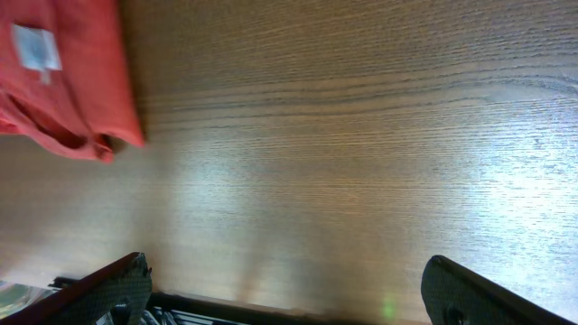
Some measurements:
[request] How distant is the red cloth seen at <75, 109> from the gripper fingertips?
A. 30.2 cm
B. 54.3 cm
C. 16.8 cm
D. 9.3 cm
[reply] A. 30.2 cm
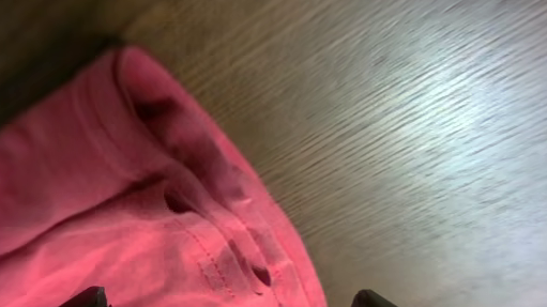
[request] How distant is the red cloth seen at <109, 197> from the gripper fingertips?
A. 7.0 cm
B. 4.5 cm
C. 2.8 cm
D. 1.8 cm
[reply] A. 7.0 cm
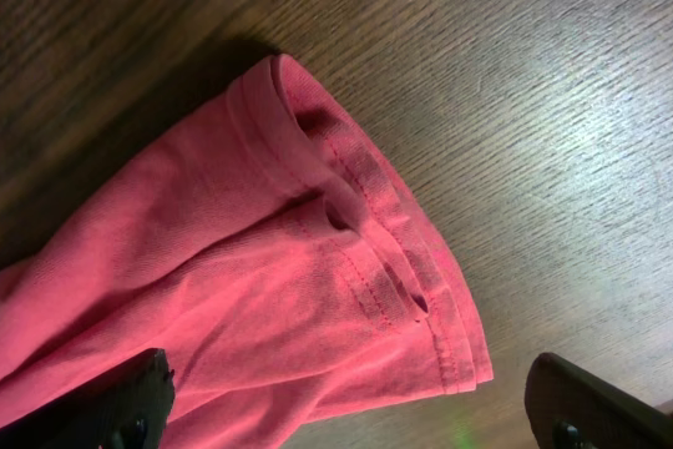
[request] How distant is the red cloth seen at <251, 256> from the gripper fingertips?
A. 5.9 cm
B. 3.5 cm
C. 2.1 cm
[reply] A. 5.9 cm
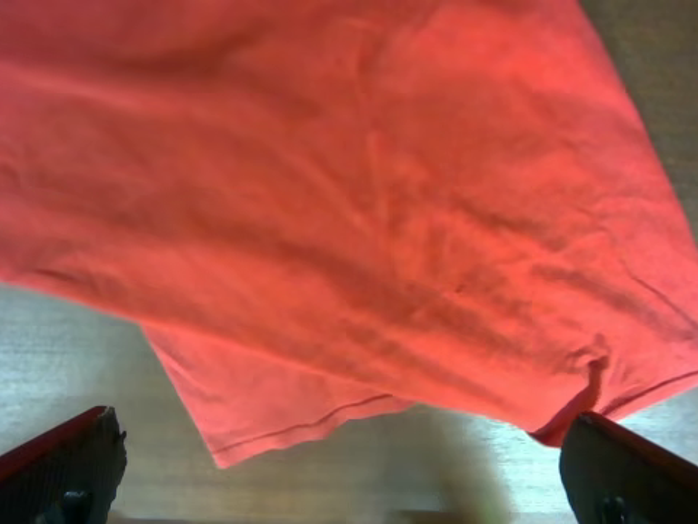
[request] How distant is the red cloth seen at <341, 184> from the gripper fingertips?
A. 53.3 cm
B. 245.3 cm
C. 114.3 cm
D. 24.8 cm
[reply] D. 24.8 cm
